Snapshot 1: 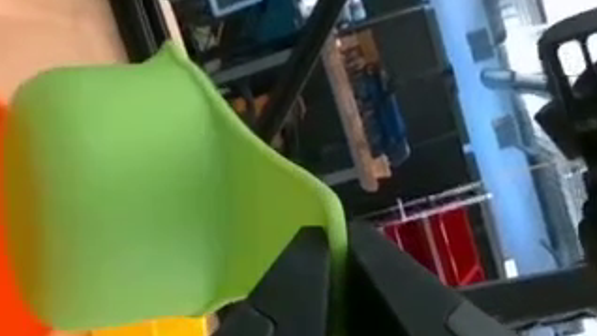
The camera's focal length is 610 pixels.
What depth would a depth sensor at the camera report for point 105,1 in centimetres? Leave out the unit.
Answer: 46.4
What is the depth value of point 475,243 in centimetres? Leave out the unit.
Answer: 421.7
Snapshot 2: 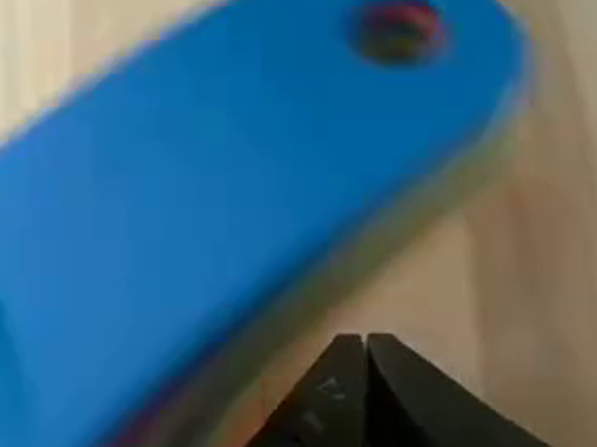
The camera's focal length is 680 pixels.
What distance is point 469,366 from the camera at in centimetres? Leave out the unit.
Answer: 11.9
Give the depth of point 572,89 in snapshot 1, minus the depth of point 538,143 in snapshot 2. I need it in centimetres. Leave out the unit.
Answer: 8.8
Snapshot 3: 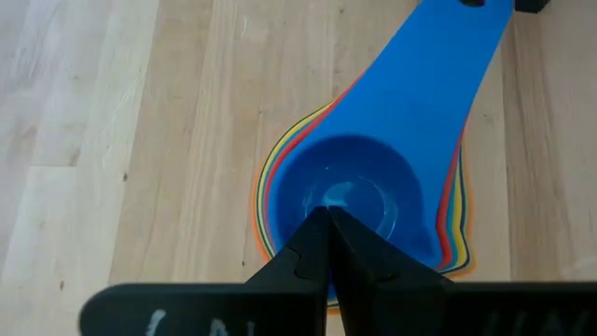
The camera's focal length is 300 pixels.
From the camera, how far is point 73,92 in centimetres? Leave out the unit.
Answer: 23.5
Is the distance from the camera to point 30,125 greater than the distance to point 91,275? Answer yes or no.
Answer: Yes.
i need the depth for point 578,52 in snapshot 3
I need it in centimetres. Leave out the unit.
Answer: 15.6
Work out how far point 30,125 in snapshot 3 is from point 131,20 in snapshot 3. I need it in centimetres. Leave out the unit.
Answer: 11.6
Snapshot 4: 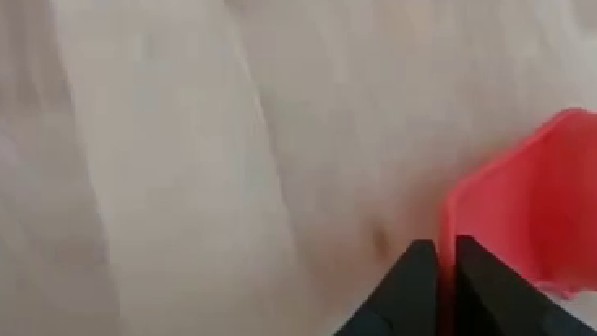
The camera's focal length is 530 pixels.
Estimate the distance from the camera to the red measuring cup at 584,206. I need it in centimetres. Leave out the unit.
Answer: 13.0
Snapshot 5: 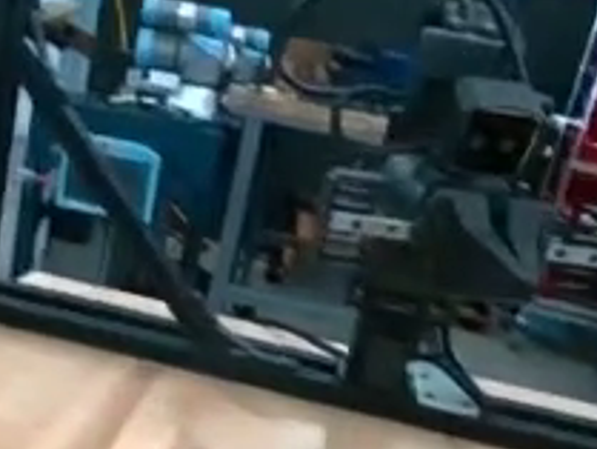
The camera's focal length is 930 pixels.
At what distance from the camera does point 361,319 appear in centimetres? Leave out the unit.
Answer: 75.5
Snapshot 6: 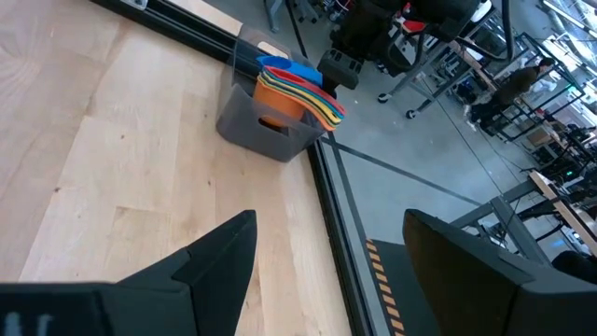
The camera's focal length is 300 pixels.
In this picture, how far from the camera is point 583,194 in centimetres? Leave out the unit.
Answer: 204.9
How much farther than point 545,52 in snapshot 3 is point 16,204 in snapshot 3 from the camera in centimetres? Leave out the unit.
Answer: 6.5
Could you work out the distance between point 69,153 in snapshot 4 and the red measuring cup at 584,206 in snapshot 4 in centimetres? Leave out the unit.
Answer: 13.2
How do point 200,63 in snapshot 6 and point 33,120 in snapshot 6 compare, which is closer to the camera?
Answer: point 33,120 in snapshot 6
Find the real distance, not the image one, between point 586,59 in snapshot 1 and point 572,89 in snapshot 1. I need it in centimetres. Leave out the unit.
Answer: 1.1
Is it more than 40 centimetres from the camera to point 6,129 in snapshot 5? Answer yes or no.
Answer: Yes.
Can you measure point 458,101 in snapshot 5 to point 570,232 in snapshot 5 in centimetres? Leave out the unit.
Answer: 10.0
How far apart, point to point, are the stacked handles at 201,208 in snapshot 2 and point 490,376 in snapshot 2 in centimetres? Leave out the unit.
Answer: 6.7
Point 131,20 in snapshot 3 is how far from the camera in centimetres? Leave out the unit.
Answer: 23.5
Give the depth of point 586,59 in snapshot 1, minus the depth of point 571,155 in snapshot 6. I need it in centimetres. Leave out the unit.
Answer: -424.1
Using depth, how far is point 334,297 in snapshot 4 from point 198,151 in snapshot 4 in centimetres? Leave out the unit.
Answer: 5.5
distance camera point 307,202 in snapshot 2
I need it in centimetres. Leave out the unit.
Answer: 7.4
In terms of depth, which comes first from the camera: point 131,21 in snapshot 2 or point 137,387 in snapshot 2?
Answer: point 137,387 in snapshot 2
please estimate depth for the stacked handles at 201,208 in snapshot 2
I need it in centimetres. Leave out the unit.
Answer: 7.6
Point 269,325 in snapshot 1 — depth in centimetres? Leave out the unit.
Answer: 6.9
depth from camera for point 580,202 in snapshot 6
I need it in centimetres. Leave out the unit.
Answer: 203.8
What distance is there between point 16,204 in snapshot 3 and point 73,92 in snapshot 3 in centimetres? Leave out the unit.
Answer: 9.5
